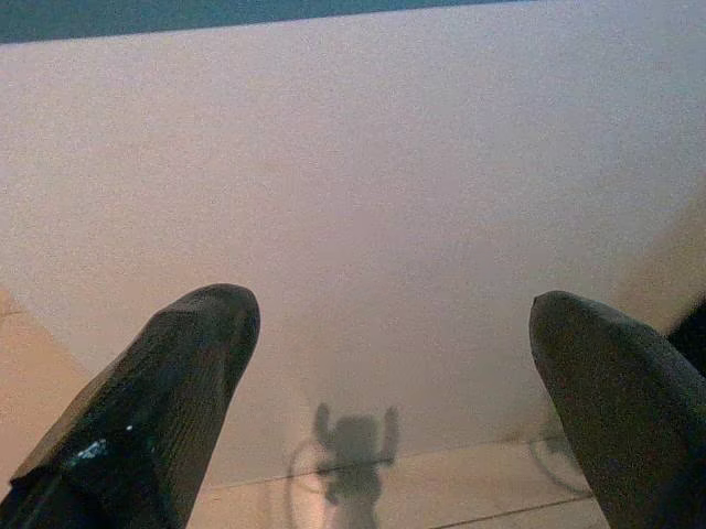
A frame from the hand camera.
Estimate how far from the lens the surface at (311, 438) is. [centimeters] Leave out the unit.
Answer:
66.8
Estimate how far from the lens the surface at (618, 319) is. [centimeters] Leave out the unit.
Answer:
8.1
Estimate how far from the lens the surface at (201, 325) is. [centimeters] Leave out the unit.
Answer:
7.8
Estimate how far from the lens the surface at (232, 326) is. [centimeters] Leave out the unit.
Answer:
8.7
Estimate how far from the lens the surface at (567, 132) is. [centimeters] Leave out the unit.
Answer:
30.0
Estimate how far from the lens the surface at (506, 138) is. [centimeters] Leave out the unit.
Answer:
29.6
